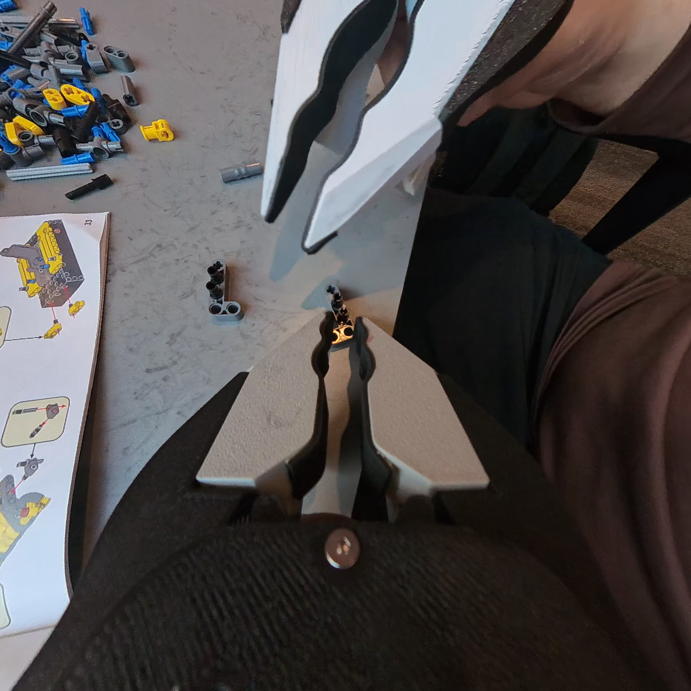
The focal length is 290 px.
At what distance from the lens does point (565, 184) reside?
2.289ft

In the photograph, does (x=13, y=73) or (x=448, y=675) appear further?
(x=13, y=73)

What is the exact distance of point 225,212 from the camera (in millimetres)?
166

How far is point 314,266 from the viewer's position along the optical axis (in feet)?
0.535

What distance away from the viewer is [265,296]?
155mm

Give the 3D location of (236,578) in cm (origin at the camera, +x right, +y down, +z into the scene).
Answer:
(-1.7, 3.7, 4.6)

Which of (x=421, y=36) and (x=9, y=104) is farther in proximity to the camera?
(x=9, y=104)

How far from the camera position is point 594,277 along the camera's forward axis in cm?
27.7

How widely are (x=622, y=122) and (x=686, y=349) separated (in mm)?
146

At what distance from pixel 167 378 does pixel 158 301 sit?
41mm

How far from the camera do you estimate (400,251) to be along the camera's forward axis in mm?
172

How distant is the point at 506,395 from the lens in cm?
25.5

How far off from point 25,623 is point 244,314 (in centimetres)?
14.0

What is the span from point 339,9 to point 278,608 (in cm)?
16.5

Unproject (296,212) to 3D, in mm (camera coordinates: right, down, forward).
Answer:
(-29, -79, 172)

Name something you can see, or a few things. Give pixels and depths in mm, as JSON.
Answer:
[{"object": "grey table", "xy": [179, 336], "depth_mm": 144}]

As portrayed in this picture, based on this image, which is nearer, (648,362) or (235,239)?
(235,239)

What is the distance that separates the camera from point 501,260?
270 millimetres
